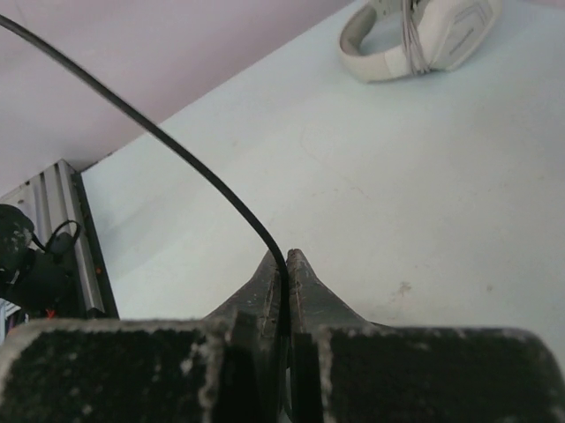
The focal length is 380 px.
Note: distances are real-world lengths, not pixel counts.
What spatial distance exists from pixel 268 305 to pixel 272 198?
38.1 centimetres

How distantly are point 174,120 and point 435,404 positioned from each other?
68.2cm

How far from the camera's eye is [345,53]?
0.54 metres

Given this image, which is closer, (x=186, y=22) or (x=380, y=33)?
(x=380, y=33)

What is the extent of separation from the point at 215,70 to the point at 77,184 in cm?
33.0

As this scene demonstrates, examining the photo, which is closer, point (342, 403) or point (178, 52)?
point (342, 403)

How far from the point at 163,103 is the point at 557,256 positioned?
66.5 centimetres

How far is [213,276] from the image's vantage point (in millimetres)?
429

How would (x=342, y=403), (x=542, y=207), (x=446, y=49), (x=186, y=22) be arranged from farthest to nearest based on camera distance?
(x=186, y=22), (x=446, y=49), (x=542, y=207), (x=342, y=403)

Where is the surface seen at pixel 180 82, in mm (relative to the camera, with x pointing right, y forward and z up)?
(-194, 721, 245)

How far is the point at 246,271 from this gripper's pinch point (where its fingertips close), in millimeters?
277

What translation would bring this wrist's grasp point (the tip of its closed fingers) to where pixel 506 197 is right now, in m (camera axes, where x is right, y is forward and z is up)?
(0.220, 0.221, 0.032)

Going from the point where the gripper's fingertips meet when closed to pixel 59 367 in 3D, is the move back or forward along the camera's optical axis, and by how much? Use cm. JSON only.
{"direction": "back", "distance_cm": 11.7}

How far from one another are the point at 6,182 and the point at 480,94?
77.7 centimetres

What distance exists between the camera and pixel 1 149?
2.112ft

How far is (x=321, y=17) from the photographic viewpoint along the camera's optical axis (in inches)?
30.61

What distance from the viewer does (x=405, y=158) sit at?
44.1cm

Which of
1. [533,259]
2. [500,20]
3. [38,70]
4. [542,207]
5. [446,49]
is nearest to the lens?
[533,259]

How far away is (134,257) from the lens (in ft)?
1.60

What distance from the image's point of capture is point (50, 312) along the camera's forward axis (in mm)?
462

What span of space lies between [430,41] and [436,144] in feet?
0.43

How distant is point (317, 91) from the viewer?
0.58 m

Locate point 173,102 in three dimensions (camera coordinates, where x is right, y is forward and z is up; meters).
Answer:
(-0.211, 0.737, 0.211)

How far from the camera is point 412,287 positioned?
0.35 metres

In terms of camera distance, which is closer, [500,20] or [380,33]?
[500,20]

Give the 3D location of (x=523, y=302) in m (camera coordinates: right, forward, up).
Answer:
(0.199, 0.309, -0.076)

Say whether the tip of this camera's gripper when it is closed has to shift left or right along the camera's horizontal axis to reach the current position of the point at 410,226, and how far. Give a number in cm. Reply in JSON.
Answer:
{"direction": "right", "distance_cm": 13.0}
